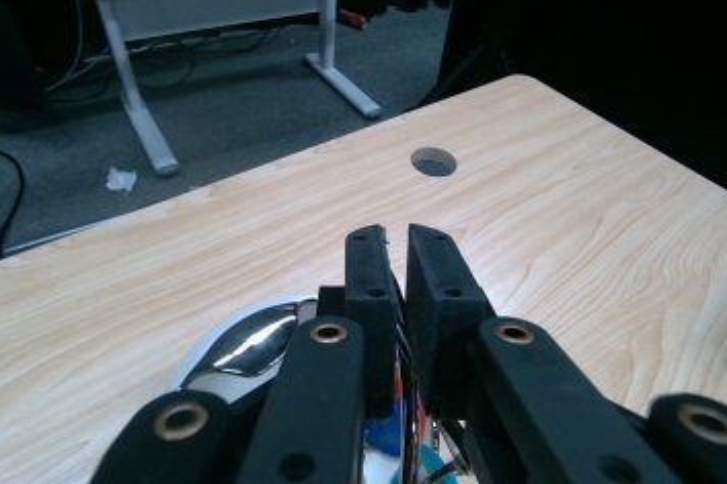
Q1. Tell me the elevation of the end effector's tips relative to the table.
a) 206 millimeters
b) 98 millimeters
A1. a) 206 millimeters

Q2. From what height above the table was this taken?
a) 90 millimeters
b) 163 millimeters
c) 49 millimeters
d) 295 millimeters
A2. d) 295 millimeters

